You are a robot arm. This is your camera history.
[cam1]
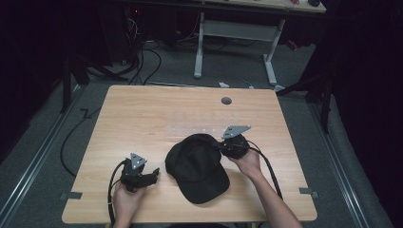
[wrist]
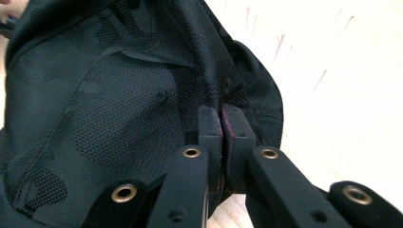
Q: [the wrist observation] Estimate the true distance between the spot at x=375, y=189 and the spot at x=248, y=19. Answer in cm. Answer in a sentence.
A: The direct distance between the spot at x=375, y=189 and the spot at x=248, y=19 works out to 22.5 centimetres.
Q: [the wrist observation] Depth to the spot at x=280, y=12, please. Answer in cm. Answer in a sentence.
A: Along the camera's viewing axis, the spot at x=280, y=12 is 27.9 centimetres out.
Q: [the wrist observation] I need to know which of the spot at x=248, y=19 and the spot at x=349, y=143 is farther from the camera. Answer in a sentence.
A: Measured from the camera, the farther of the spot at x=248, y=19 and the spot at x=349, y=143 is the spot at x=248, y=19.
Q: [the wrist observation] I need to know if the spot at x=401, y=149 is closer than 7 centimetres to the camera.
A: No.
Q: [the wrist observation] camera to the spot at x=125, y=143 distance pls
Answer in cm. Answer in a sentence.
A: The spot at x=125, y=143 has a depth from the camera of 11.1 centimetres.
